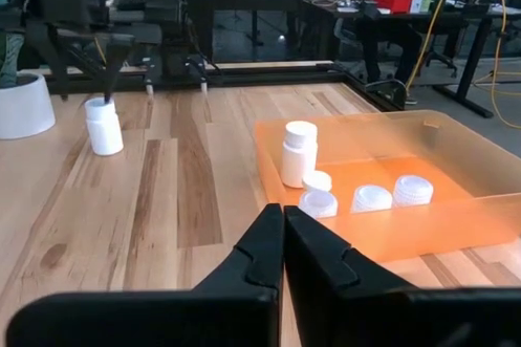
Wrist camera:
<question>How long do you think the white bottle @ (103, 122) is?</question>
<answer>around 3.1 inches</answer>
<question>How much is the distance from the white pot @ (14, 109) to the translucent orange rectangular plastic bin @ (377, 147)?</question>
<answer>around 20.2 inches</answer>
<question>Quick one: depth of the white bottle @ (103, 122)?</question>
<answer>around 17.5 inches</answer>
